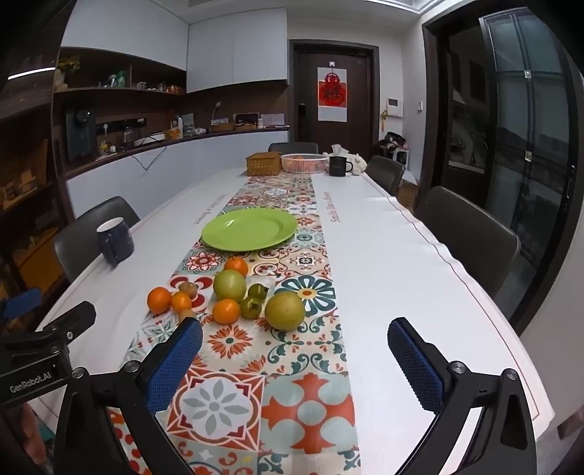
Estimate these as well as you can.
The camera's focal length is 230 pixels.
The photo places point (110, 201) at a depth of 21.9 inches.
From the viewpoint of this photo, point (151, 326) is 10.6 inches away.
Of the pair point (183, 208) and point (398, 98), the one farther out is point (398, 98).
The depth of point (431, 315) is 11.2 inches.
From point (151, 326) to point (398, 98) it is 108.1 inches.
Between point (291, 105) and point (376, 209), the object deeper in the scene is point (291, 105).
